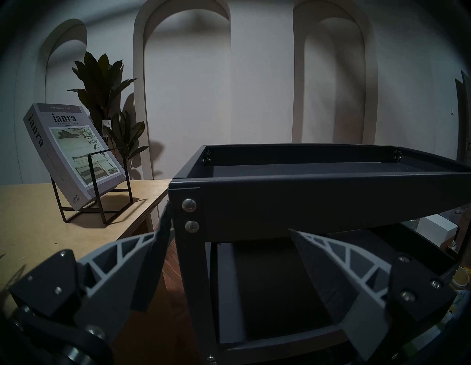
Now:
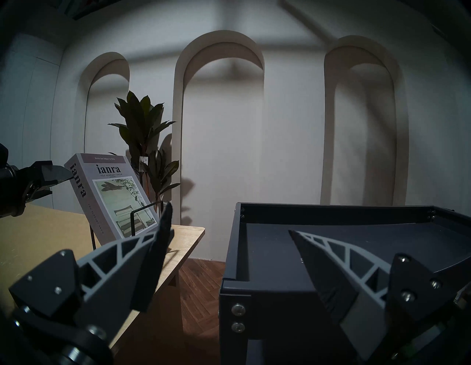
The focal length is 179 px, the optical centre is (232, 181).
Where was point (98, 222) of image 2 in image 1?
[57, 170]
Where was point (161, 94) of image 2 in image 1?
[119, 51]
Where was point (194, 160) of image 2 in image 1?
[161, 121]
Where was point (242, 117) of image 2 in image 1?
[209, 71]
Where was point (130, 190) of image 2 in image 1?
[88, 139]
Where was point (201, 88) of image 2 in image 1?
[163, 42]
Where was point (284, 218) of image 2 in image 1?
[251, 158]
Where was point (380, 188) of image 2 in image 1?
[348, 141]
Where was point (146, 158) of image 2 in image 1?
[109, 122]
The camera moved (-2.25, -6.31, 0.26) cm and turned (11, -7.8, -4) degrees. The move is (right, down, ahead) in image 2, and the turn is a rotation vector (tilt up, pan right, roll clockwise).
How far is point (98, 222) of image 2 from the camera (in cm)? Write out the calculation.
In image 1: (57, 170)
Lens distortion: too large to triangulate
Estimated depth: about 31.0 cm
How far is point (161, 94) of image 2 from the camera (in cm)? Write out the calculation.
In image 1: (119, 51)
Lens distortion: too large to triangulate
Estimated depth: about 154.8 cm
